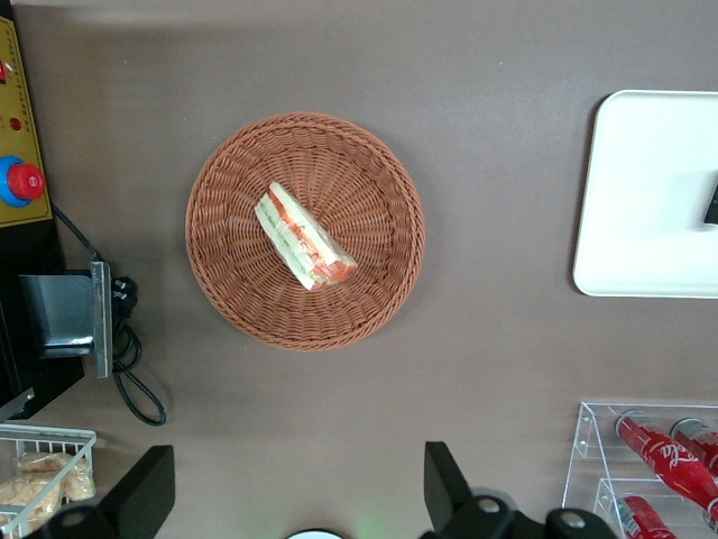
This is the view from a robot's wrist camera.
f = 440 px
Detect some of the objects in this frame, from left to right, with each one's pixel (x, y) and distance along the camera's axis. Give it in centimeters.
- white plastic basket: [18, 440], 64.2 cm
- packaged bread: [19, 491], 59.1 cm
- packaged bread: [77, 484], 62.8 cm
- wrapped sandwich: [313, 257], 47.5 cm
- brown wicker basket: [343, 174], 55.1 cm
- clear plastic bin: [603, 469], 67.1 cm
- white rectangular tray: [652, 180], 56.8 cm
- red soda bottle: [677, 467], 54.1 cm

